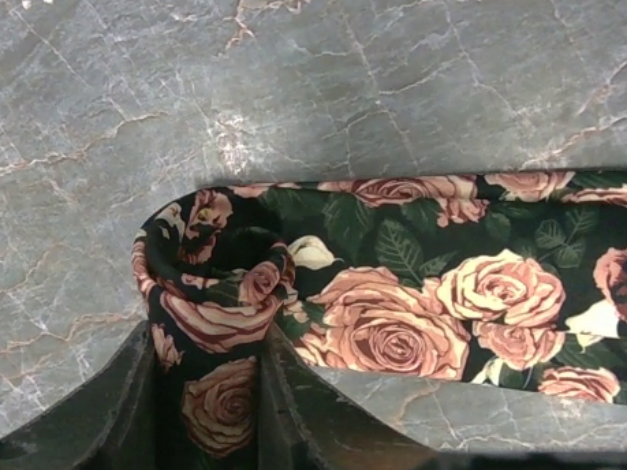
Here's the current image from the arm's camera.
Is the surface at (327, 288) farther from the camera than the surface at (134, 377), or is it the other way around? The surface at (327, 288).
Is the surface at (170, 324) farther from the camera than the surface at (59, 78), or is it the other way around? The surface at (59, 78).
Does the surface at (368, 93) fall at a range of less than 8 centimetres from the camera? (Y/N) N.
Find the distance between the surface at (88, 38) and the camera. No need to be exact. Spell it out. Sixteen centimetres.
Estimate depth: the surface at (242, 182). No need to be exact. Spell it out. Seventeen centimetres.
